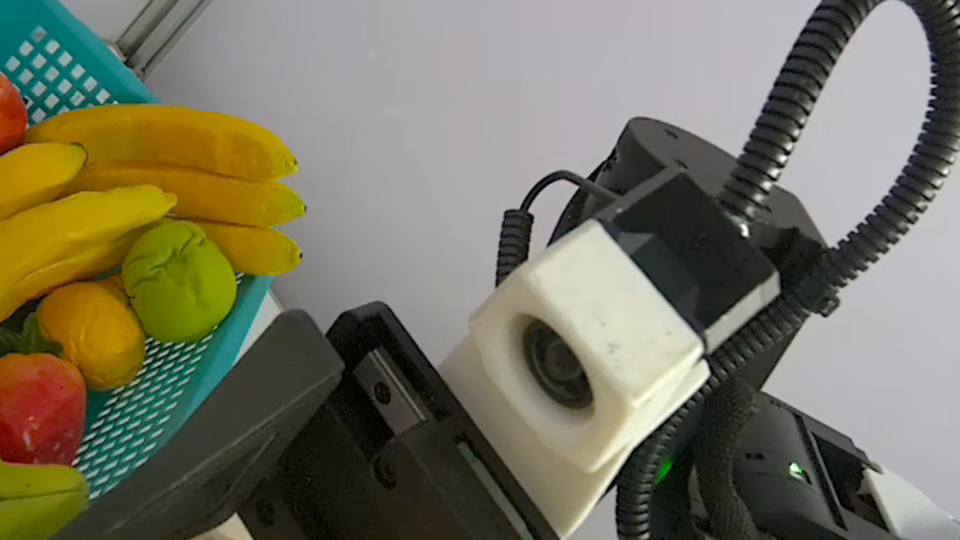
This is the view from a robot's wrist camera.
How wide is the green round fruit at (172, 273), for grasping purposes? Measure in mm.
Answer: approx. 61 millimeters
